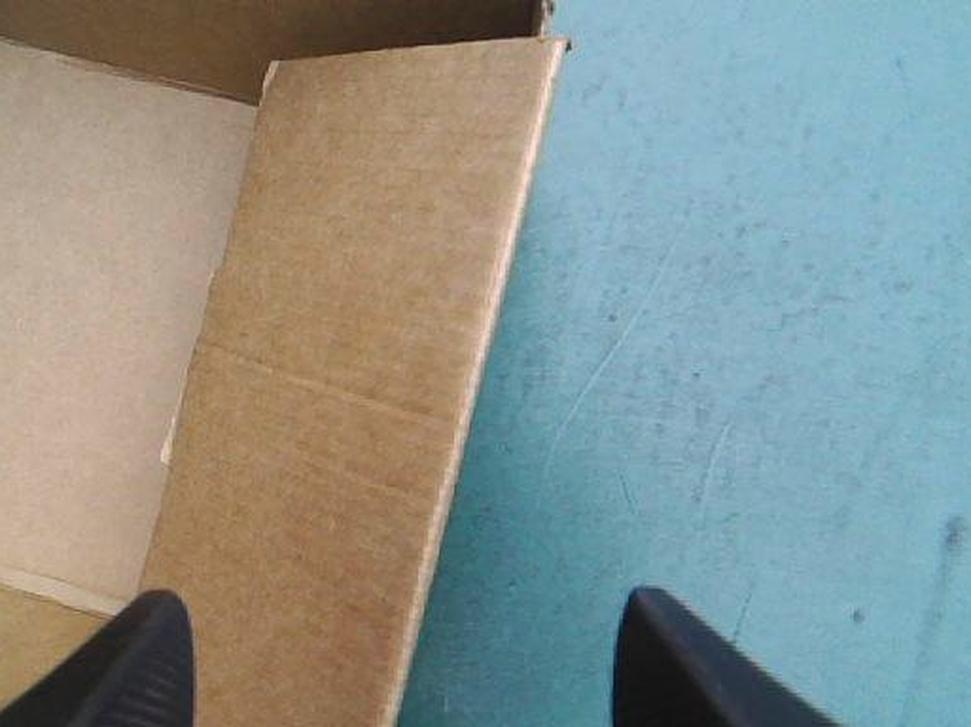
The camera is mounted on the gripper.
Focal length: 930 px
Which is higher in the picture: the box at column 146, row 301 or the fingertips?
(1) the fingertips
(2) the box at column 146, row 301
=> 2
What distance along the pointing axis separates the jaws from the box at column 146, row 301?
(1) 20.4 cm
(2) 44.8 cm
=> 1
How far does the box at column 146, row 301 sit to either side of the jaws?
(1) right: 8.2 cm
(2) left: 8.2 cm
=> 2
